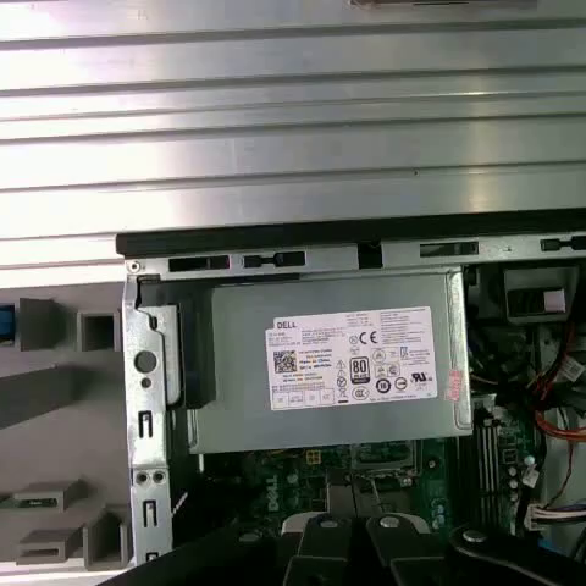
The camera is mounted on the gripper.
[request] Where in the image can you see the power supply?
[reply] x=333, y=365
